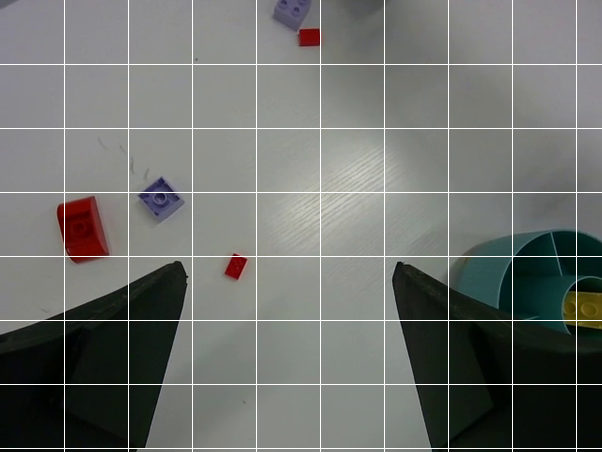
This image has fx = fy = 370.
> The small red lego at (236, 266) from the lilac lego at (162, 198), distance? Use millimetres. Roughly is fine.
104
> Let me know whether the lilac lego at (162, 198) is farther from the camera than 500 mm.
No.
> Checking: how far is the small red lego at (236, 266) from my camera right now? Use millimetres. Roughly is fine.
385
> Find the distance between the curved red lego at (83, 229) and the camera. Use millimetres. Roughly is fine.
360
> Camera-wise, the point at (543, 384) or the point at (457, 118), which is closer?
point at (543, 384)
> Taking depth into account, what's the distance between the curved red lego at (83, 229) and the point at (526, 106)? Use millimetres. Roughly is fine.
529
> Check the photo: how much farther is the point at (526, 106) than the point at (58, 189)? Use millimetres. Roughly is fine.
82
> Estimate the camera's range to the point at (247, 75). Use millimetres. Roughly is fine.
413
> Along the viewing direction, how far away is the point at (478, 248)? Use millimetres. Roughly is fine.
432
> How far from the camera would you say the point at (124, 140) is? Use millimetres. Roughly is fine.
389
